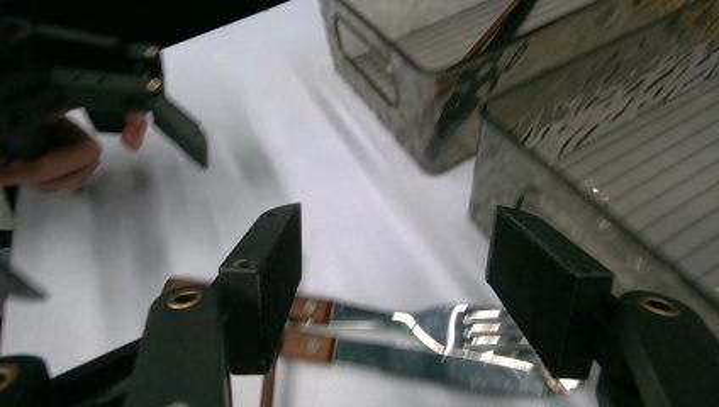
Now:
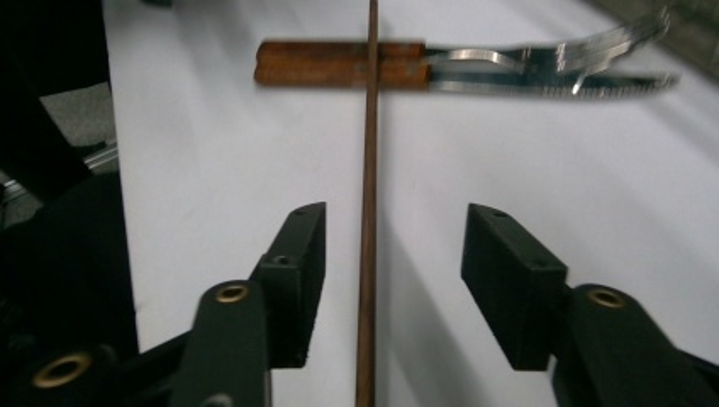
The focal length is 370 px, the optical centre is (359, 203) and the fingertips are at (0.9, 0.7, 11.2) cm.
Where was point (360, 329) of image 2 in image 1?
out of view
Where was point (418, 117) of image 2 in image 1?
[321, 399]
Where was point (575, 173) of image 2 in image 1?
out of view
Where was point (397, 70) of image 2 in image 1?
[300, 341]
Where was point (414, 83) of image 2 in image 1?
[317, 359]
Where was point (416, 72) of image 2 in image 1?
[320, 344]
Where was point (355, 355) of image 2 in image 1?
out of view
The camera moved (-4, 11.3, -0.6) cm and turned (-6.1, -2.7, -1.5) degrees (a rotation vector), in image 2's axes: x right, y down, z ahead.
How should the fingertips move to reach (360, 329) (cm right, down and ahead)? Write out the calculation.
In image 1: out of view, so can't triangulate
Depth ≈ 12.7 cm
Right of the camera = (x − centre x) × depth / focal length = (360 − 359) × 12.7 / 370 = 0.0 cm
Down from the camera = (y − centre y) × depth / focal length = (329 − 203) × 12.7 / 370 = 4.3 cm
Offset = (right, down, depth) − fingertips = (0.0, 4.3, 12.7) − (0.9, 0.7, 11.2) = (-0.9, 3.6, 1.5) cm
Would the fingertips close on that exact spot? no
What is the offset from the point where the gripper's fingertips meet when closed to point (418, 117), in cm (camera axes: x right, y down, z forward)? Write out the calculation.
In image 1: (321, 399)
Lens distortion: small
Corrected for the turn = (321, 399) rotated by (6.1, 2.7, 1.5) degrees = (336, 350)
Parallax in y = 350 − 117 = 233 px
Pixels from centre = 350 − 203 = 147 px
Depth = (focal length × move down − pixels from centre × move ahead) / parallax = (370 × 11.3 − 147 × (-0.6)) / 233 = (4181 − (-88.2)) / 233 = 4269.2 / 233 = 18.3 cm
Right of the camera = (x − centre x) × depth / focal length = (418 − 359) × 18.3 / 370 = 2.9 cm
Down from the camera = (y − centre y) × depth / focal length = (117 − 203) × 18.3 / 370 = -4.3 cm
Offset = (right, down, depth) − fingertips = (2.9, -4.3, 18.3) − (0.9, 0.7, 11.2) = (2.0, -5.0, 7.1) cm
Would the fingertips close on that exact spot? no
